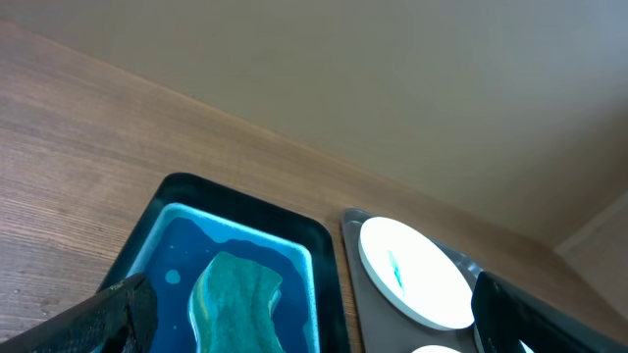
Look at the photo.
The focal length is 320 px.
### Is the sponge found on the right side of the jaws from the camera's view?
nope

### Looking through the wrist camera, do I go up or down to face the sponge head-on?
Camera frame says down.

### The sponge — how far ahead of the fingertips along the approach axis?
Roughly 106 millimetres ahead of the tips.

